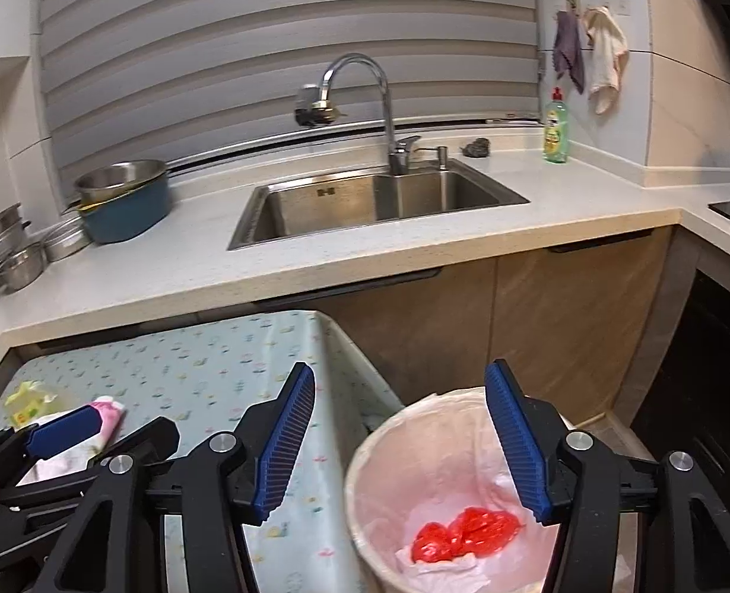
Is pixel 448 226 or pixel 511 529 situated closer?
pixel 511 529

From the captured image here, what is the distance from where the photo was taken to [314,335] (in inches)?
19.65

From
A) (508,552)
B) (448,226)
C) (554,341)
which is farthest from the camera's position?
(554,341)

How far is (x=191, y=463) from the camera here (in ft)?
0.24

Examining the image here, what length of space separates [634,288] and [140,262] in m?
1.08

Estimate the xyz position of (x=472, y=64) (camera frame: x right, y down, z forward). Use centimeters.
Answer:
(31.7, -71.6, 93.8)

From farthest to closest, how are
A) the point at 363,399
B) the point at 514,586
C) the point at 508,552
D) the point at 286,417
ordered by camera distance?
the point at 363,399
the point at 508,552
the point at 514,586
the point at 286,417

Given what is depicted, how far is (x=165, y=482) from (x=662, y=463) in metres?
0.12

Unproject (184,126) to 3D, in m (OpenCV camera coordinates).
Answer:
(-0.547, -0.490, 0.911)

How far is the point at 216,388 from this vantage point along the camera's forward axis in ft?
1.40

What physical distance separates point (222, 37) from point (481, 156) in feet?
2.75

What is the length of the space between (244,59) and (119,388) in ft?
2.91

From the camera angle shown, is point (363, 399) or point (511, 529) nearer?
point (511, 529)

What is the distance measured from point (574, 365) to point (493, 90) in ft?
2.85

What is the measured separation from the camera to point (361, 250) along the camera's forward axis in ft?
1.80

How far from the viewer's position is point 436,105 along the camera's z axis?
39.61 inches

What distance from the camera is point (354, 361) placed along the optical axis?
23.95 inches

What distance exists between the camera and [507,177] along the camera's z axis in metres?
0.80

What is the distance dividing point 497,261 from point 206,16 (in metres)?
1.01

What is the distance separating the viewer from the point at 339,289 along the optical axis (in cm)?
55.8

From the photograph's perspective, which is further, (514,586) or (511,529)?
(511,529)

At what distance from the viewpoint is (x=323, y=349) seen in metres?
0.48

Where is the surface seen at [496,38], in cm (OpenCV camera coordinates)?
(39.5, -80.9, 89.4)
